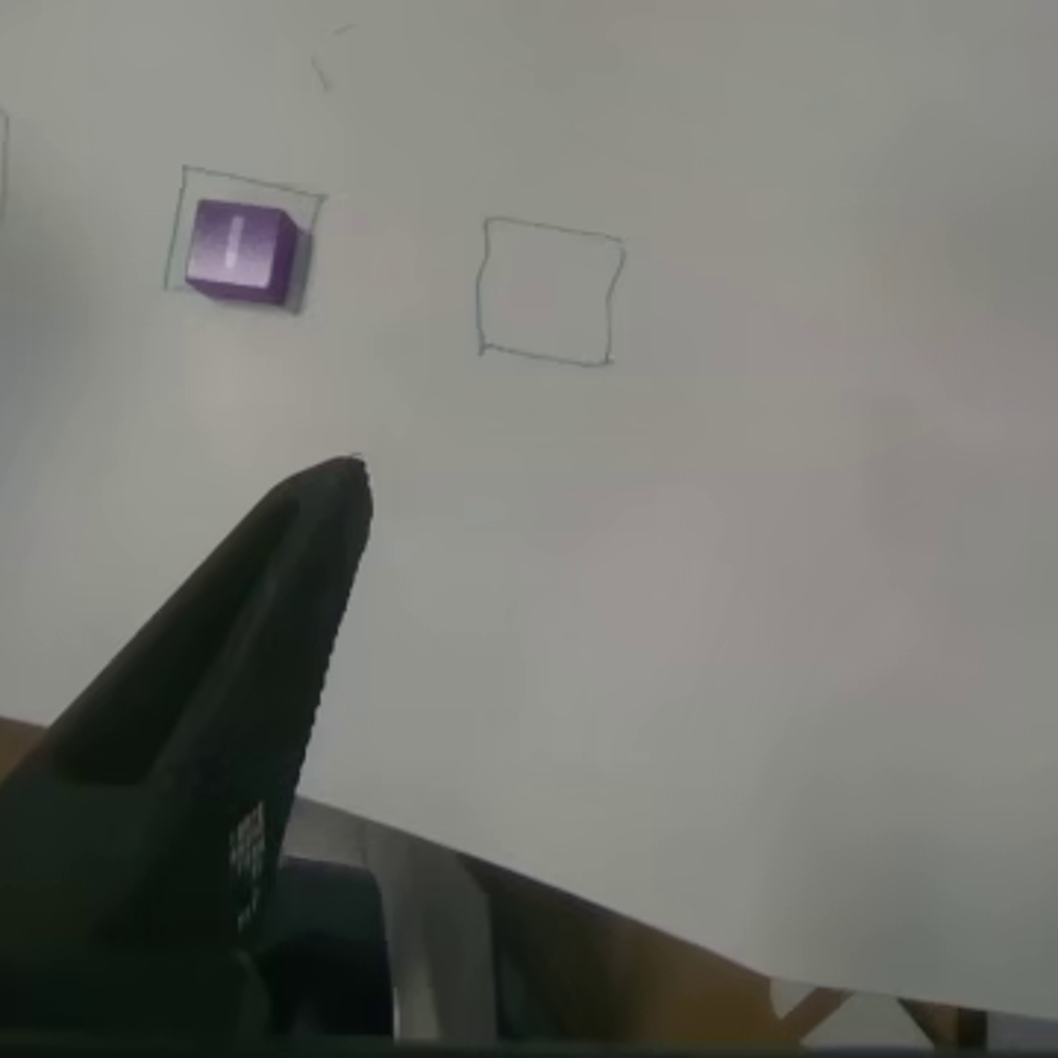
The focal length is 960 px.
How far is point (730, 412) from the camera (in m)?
0.34
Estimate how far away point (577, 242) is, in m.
0.34
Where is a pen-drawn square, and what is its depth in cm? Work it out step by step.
Position in the image: (551, 265)
Edges: (480, 282), (608, 301)
Size in the image = sqrt((608 - 480)^2 + (301 - 282)^2) = 129 px
Physical size ≈ 4.6 cm
Depth = focal length * physical size / size in the image = 960 * 4.6 / 129 = 34.2 cm
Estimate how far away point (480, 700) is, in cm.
32.9
